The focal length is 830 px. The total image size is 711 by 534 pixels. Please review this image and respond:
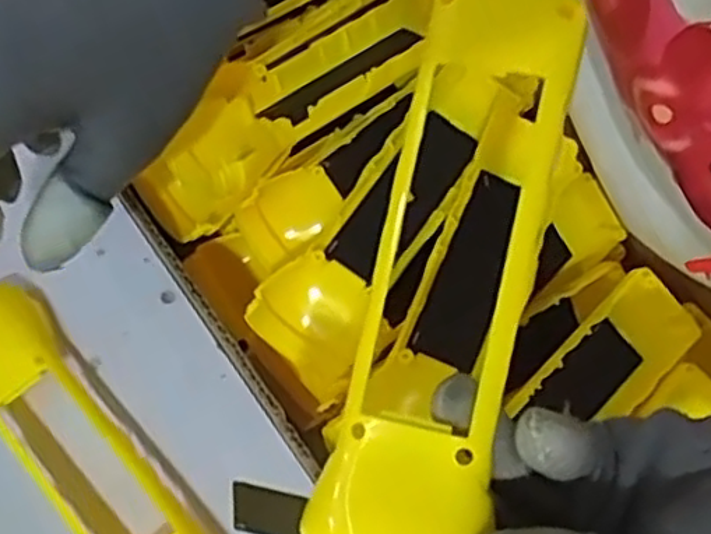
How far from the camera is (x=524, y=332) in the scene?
38.1cm

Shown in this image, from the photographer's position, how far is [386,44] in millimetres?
415

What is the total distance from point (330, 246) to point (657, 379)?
0.158m

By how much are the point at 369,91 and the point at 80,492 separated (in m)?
0.219

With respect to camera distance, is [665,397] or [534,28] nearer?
[534,28]

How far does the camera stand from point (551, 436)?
20.4 cm

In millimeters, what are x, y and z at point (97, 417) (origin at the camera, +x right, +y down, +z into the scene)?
(-117, 68, 376)

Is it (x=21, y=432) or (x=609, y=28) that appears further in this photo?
(x=21, y=432)

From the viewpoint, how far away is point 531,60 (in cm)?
21.6

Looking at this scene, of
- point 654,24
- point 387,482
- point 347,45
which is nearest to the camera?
point 387,482

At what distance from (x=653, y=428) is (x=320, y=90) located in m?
0.228

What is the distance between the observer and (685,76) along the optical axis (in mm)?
276

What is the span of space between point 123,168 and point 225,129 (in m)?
0.081

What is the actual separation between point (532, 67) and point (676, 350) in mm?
200

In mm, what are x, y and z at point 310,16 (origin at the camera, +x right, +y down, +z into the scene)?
(-21, -120, 405)

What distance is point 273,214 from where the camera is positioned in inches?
15.14

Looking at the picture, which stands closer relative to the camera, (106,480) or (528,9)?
(528,9)

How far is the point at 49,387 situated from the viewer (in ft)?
1.220

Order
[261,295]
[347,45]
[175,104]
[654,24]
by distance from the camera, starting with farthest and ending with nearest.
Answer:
1. [347,45]
2. [261,295]
3. [175,104]
4. [654,24]

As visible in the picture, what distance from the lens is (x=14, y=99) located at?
0.277 metres

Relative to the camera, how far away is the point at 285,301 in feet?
1.200

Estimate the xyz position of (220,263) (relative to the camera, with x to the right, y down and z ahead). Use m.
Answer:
(-0.067, -0.002, 0.416)

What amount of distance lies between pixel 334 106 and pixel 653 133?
133 mm
